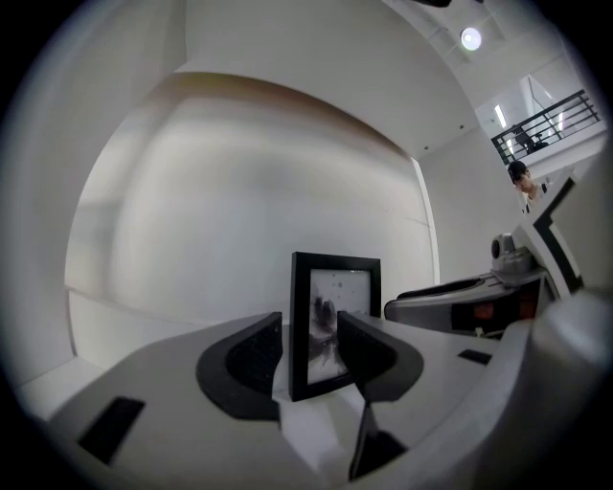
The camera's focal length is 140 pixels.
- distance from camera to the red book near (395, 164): Not found
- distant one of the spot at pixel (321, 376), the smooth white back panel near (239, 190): The smooth white back panel near (239, 190)
